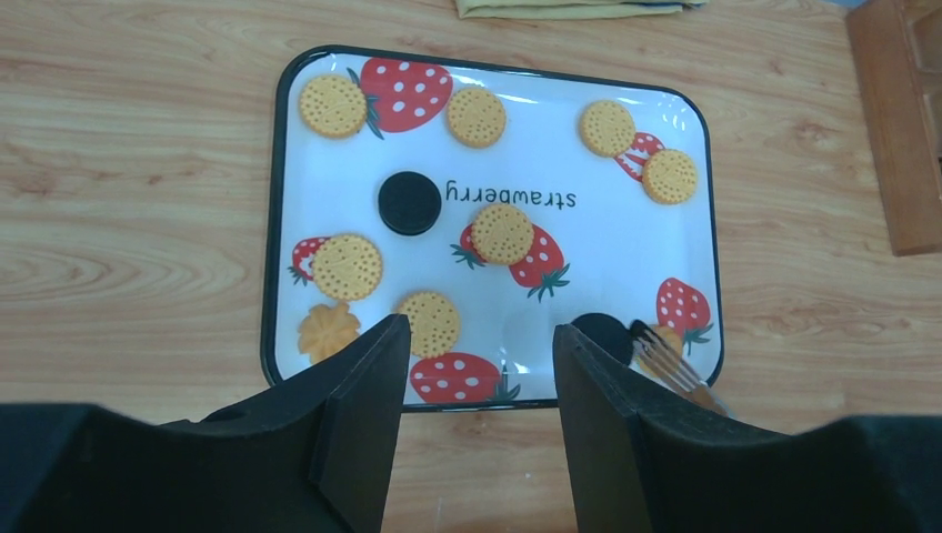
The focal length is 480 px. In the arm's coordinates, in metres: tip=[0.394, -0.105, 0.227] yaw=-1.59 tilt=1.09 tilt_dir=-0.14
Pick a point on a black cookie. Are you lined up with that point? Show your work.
Black cookie: pixel (410, 197)
Where the gripper would land if lowered vertically: (414, 353)
Gap right in the picture ≈ -0.010 m
Gap up in the picture ≈ 0.115 m
Picture right, in the arm's axes = (cos(yaw), sin(yaw)) = (cos(-1.59), sin(-1.59)) = (-0.019, -1.000)
Picture up, in the arm's axes = (-sin(yaw), cos(yaw)) = (1.000, -0.019)
Move = gap right * picture right + gap up * picture up = -0.010 * (-0.019, -1.000) + 0.115 * (1.000, -0.019) = (0.115, 0.008) m
Target = tip + move = (0.394, -0.105) + (0.115, 0.008) = (0.509, -0.097) m
Length of the move = sqrt(0.115^2 + 0.008^2) = 0.115 m
Lined up (within 0.02 m)? 0.115 >= 0.02, so no
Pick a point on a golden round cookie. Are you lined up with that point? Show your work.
Golden round cookie: pixel (348, 260)
Where the gripper would land if lowered vertically: (414, 353)
Gap right in the picture ≈ -0.052 m
Gap up in the picture ≈ 0.064 m
Picture right, in the arm's axes = (cos(yaw), sin(yaw)) = (cos(-1.59), sin(-1.59)) = (-0.019, -1.000)
Picture up, in the arm's axes = (-sin(yaw), cos(yaw)) = (1.000, -0.019)
Move = gap right * picture right + gap up * picture up = -0.052 * (-0.019, -1.000) + 0.064 * (1.000, -0.019) = (0.065, 0.051) m
Target = tip + move = (0.394, -0.105) + (0.065, 0.051) = (0.459, -0.054) m
Length of the move = sqrt(0.065^2 + 0.051^2) = 0.083 m
Lined up (within 0.02 m)? 0.083 >= 0.02, so no
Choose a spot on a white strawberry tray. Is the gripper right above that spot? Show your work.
White strawberry tray: pixel (619, 261)
Where the gripper would land if lowered vertically: (414, 353)
Gap right in the picture ≈ 0.164 m
Gap up in the picture ≈ 0.079 m
Picture right, in the arm's axes = (cos(yaw), sin(yaw)) = (cos(-1.59), sin(-1.59)) = (-0.019, -1.000)
Picture up, in the arm's axes = (-sin(yaw), cos(yaw)) = (1.000, -0.019)
Move = gap right * picture right + gap up * picture up = 0.164 * (-0.019, -1.000) + 0.079 * (1.000, -0.019) = (0.076, -0.166) m
Target = tip + move = (0.394, -0.105) + (0.076, -0.166) = (0.470, -0.271) m
Length of the move = sqrt(0.076^2 + (-0.166)^2) = 0.183 m
Lined up (within 0.02 m)? 0.183 >= 0.02, so no
